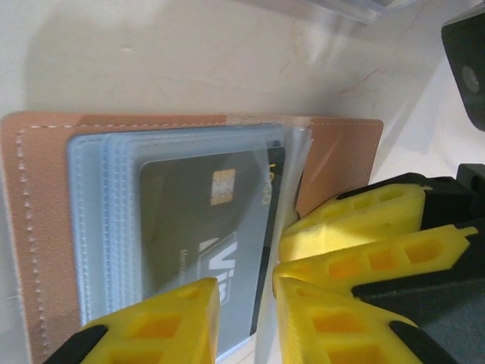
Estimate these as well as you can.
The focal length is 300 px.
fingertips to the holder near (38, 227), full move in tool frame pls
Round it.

Left by 5 cm; up by 3 cm; back by 1 cm.

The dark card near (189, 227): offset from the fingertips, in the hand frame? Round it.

Left by 2 cm; up by 2 cm; forward by 0 cm.

